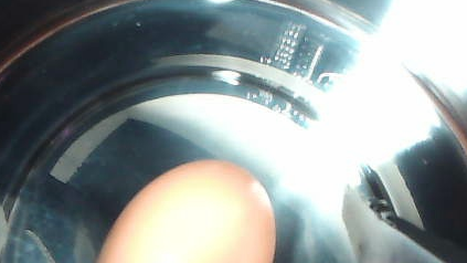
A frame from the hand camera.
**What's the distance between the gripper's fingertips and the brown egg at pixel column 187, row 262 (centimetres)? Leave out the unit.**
2.3

